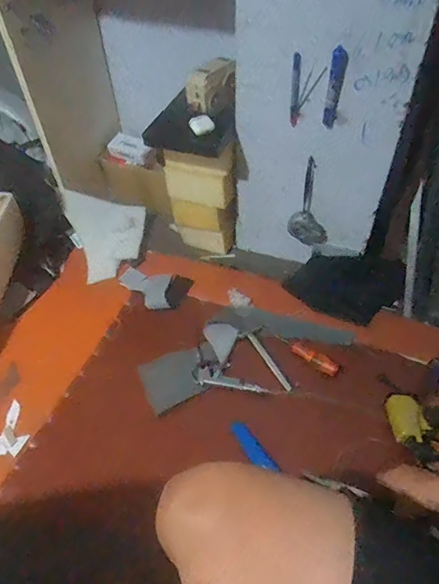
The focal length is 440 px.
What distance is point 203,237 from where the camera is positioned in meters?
1.108

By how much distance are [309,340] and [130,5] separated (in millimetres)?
820

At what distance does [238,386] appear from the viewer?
2.907 feet

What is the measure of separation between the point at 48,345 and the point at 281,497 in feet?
2.422

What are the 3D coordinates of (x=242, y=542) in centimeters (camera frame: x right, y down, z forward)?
(2.1, 23.0, 40.1)

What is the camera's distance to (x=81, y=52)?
3.677ft

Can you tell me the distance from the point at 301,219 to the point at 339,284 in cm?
22.0

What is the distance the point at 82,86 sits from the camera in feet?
3.882

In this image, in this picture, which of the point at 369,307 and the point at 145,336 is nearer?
the point at 145,336

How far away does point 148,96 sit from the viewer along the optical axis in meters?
1.148

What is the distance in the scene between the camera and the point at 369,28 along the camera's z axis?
704 mm

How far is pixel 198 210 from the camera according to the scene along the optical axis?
3.463ft

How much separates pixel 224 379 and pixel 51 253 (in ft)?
1.861

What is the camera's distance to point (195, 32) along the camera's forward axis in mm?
912

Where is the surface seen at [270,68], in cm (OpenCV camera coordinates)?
(9.5, -42.0, 83.8)

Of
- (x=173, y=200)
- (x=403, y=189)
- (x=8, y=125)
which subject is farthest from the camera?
(x=8, y=125)

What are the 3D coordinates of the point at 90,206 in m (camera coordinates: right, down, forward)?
(-0.336, -0.224, 1.161)

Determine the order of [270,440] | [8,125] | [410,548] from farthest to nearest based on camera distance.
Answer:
[8,125] > [270,440] > [410,548]

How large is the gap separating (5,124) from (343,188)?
969mm

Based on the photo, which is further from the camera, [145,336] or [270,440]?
[145,336]

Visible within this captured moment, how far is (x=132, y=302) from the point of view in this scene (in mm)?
1056

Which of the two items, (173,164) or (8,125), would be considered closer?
(173,164)

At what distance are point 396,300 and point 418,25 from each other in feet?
1.973
